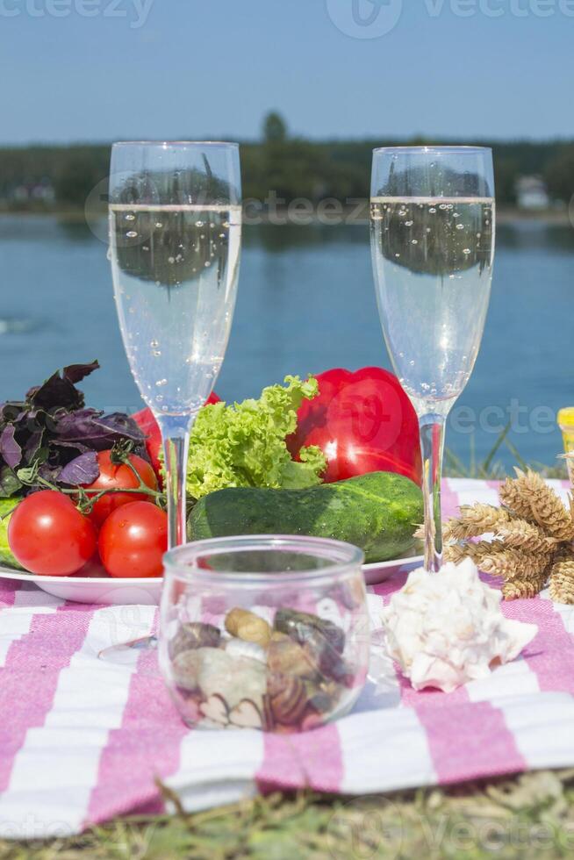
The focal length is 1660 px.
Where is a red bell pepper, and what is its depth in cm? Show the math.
Position in the image: (361, 426)
Opposite edges: (303, 403), (419, 448)
Apparent size = √((419 - 303)² + (448 - 403)²) = 124 px
True size ≈ 7.8 cm
Distance from the camera = focal length · true size / apparent size = 1660 · 7.8 / 124 = 104.4 cm
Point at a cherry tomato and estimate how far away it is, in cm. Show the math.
Position in the image: (51, 534)
Opposite edges: (17, 505), (83, 564)
Apparent size = √((83 - 17)² + (564 - 505)²) = 89 px
True size ≈ 4.6 cm
Distance from the camera = focal length · true size / apparent size = 1660 · 4.6 / 89 = 85.8 cm
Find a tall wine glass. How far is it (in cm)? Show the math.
Position in the image: (434, 283)
Opposite edges: (434, 146), (434, 568)
Apparent size = 568 - 146 = 422 px
True size ≈ 19.6 cm
Distance from the camera = focal length · true size / apparent size = 1660 · 19.6 / 422 = 77.1 cm
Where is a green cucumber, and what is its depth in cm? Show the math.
Position in the image: (319, 512)
Opposite edges: (190, 514), (421, 512)
Apparent size = √((421 - 190)² + (514 - 512)²) = 231 px
True size ≈ 12.5 cm
Distance from the camera = focal length · true size / apparent size = 1660 · 12.5 / 231 = 89.8 cm
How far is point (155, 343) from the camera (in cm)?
75.4
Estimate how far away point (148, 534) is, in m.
0.878
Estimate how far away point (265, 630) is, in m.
0.672
